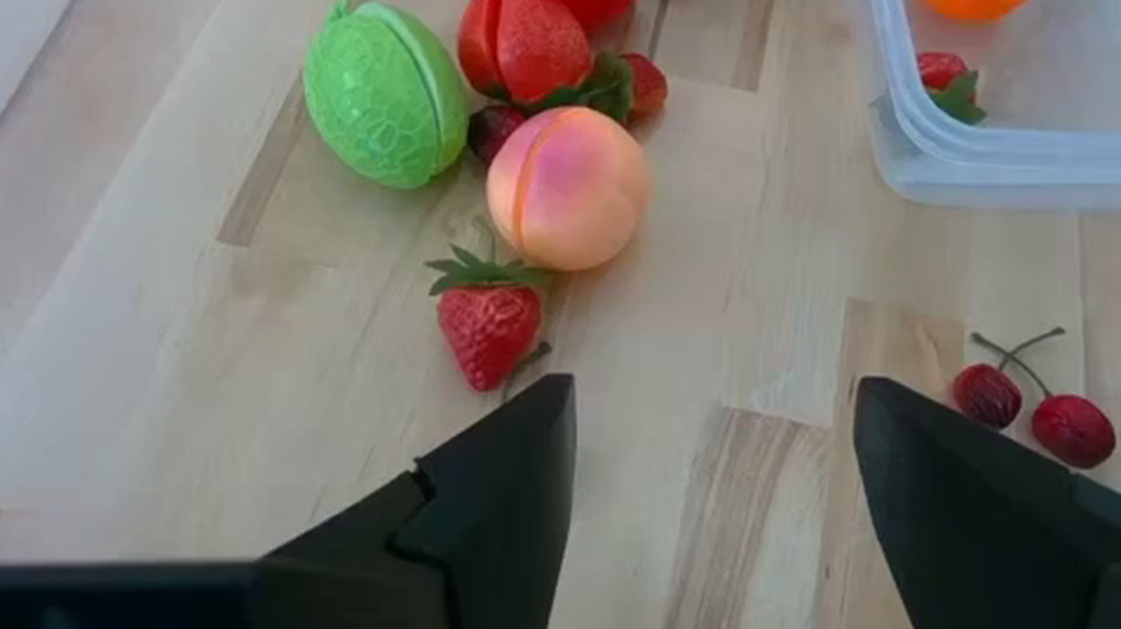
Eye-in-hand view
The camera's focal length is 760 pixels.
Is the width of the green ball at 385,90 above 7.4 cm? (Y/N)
N
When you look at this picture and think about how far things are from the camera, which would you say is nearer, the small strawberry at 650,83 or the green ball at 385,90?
The green ball
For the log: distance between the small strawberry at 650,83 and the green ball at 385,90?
About 9.6 cm
